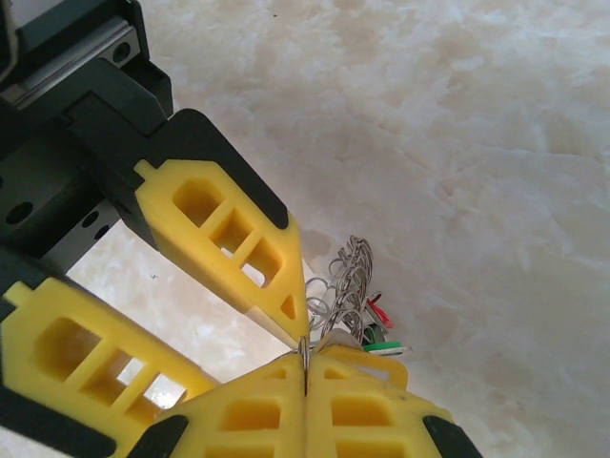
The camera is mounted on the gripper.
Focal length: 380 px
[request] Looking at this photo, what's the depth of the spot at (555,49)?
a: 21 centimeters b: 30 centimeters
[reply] b
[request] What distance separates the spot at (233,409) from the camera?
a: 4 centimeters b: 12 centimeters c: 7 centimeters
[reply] c
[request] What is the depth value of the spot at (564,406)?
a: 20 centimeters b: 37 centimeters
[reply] a
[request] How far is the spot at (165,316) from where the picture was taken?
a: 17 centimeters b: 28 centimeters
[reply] b
